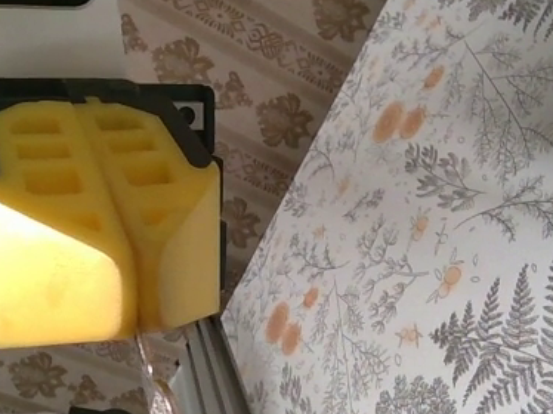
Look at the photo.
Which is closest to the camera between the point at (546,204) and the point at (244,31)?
The point at (546,204)
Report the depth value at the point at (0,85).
About 0.15m
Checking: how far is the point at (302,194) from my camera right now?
About 0.61m
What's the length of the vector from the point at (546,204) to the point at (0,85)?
About 0.26m
